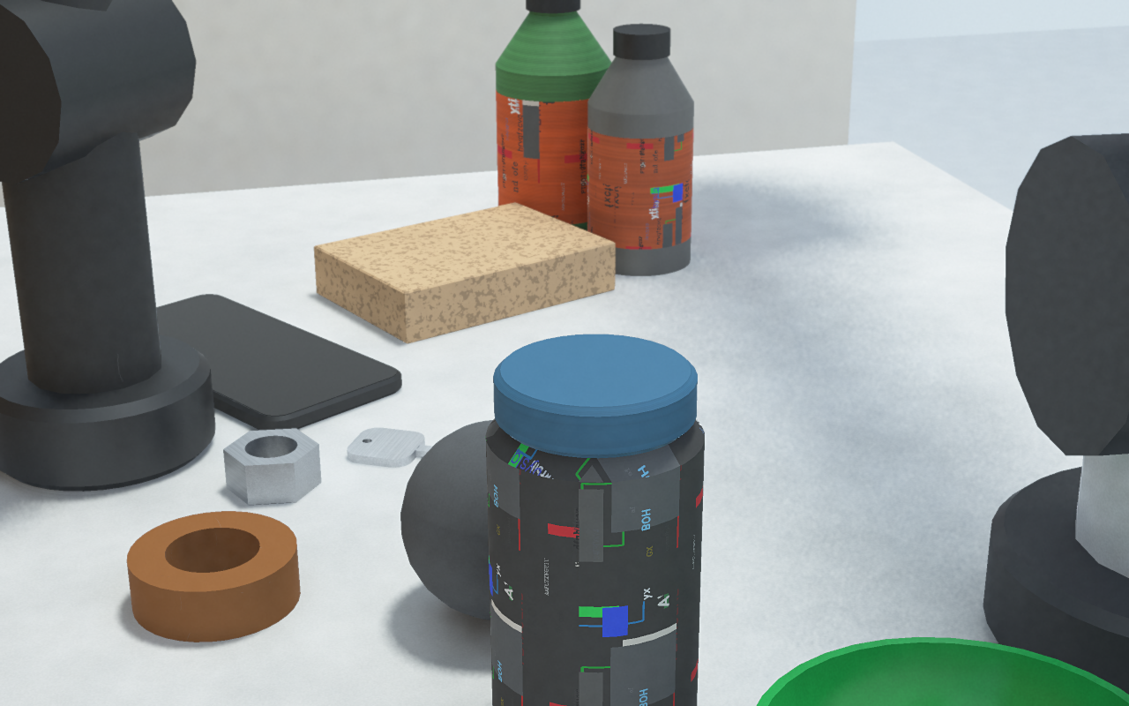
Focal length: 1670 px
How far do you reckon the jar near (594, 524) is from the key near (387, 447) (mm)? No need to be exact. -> 246
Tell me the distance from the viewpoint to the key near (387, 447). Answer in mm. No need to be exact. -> 682
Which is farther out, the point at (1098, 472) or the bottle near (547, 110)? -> bottle near (547, 110)
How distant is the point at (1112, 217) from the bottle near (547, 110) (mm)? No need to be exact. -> 468
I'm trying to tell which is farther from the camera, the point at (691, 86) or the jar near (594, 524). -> point at (691, 86)
